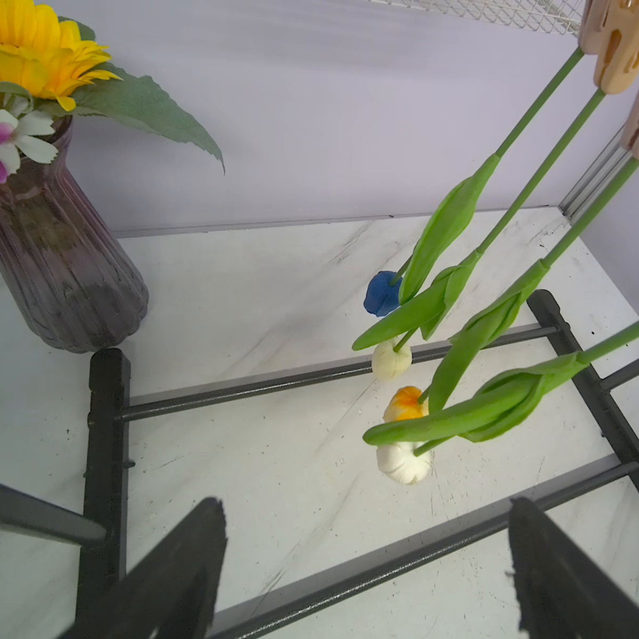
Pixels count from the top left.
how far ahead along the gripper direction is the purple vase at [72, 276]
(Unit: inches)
8.8 inches
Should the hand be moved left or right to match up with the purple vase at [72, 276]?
left
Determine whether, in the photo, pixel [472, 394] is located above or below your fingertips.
above
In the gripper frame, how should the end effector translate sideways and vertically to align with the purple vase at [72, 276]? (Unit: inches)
left by 10.0 inches / down by 0.8 inches
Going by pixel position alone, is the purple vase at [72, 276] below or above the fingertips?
above
